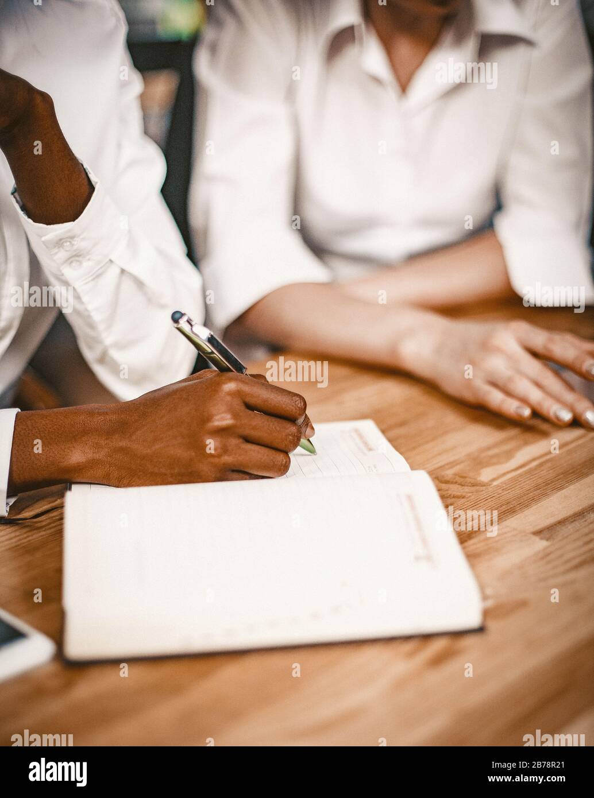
### How much distance separates the camera from the open notebook located at (267, 557) (cm)? No need to be exact. Don't use digits.
Fifty centimetres

### Taking depth into account, what's the distance between the pen located at (215, 353) and the open notebook located at (267, 557) (cm)? No need to be exact. Don't use digits.
Fifteen centimetres

### Depth estimate for the pen located at (215, 353), please. Use cm. No need to be exact. Don't use digits.
Fifty-nine centimetres

